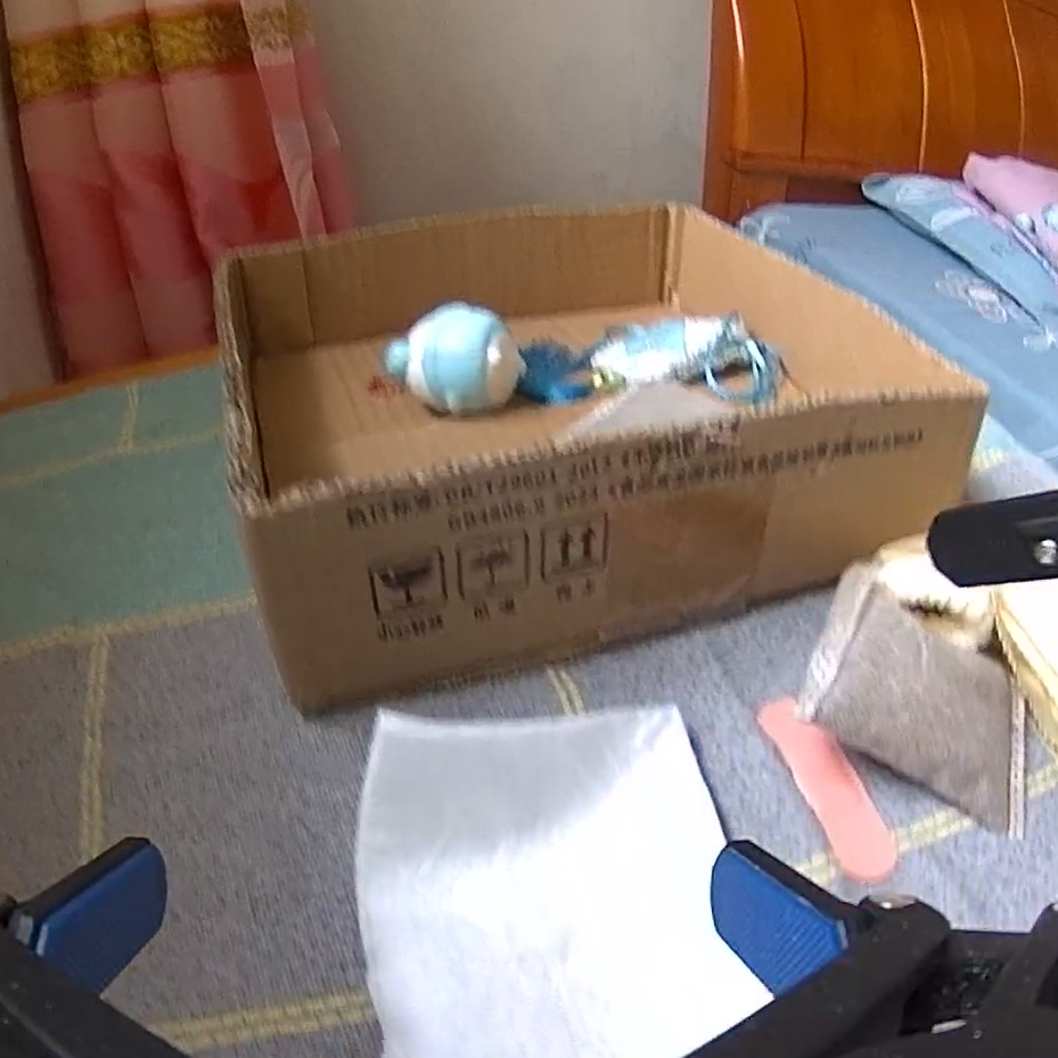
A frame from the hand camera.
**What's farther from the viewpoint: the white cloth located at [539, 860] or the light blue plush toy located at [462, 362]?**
light blue plush toy

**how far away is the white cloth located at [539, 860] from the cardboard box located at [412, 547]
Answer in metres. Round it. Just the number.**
0.09

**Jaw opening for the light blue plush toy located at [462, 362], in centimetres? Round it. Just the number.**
5

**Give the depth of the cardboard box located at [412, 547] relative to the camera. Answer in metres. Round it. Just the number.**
0.22

